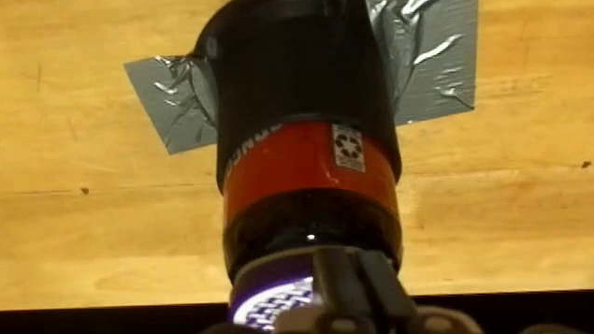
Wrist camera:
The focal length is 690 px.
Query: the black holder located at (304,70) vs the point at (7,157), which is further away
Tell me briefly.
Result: Probably the point at (7,157).
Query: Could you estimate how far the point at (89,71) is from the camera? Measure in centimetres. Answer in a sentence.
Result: I'd estimate 33.6 cm.
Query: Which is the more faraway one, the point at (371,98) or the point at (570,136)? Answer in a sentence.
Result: The point at (570,136) is the more distant one.
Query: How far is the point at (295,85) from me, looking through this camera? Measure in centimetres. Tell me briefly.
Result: 28.1 cm or so.
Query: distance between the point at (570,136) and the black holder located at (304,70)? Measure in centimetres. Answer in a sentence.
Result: That's roughly 18.3 cm.
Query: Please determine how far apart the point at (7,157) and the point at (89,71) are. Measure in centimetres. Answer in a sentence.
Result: They're about 9.0 cm apart.
